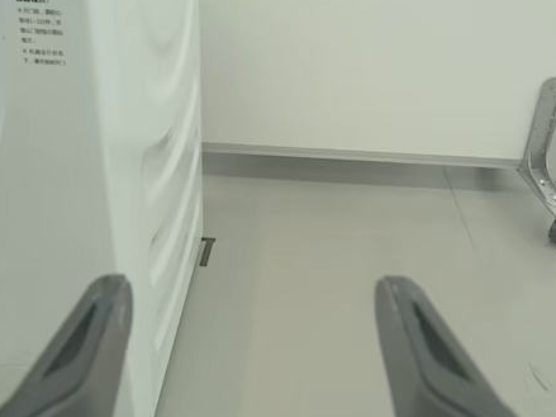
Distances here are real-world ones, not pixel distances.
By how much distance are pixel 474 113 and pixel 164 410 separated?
2.461ft

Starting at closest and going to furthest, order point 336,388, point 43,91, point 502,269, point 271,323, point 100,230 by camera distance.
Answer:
point 43,91 → point 100,230 → point 336,388 → point 271,323 → point 502,269

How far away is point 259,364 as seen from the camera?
29.73 inches

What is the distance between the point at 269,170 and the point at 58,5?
34.12 inches

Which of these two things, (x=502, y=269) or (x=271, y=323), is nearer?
(x=271, y=323)

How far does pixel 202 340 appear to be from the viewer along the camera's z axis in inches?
31.21

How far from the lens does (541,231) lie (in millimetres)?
1089

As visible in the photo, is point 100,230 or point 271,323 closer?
point 100,230

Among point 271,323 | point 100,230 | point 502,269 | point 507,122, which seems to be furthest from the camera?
point 507,122

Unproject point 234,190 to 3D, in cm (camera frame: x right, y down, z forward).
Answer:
(-8.2, -3.4, 116.6)

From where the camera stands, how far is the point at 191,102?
2.706 ft

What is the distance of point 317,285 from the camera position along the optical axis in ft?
2.994

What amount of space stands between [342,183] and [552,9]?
0.439m

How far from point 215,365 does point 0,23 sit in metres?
0.477

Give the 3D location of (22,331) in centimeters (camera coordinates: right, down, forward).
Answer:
(-22.4, 10.6, 51.9)

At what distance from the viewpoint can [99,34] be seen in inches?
16.28

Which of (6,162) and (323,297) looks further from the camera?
(323,297)

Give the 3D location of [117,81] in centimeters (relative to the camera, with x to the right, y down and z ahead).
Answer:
(-11.9, -9.3, 46.3)

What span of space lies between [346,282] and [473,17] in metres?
0.475

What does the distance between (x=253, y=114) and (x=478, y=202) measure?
440 mm

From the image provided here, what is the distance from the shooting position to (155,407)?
0.638 metres

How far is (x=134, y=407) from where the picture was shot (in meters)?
0.564

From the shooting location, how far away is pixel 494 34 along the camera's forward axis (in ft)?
3.486
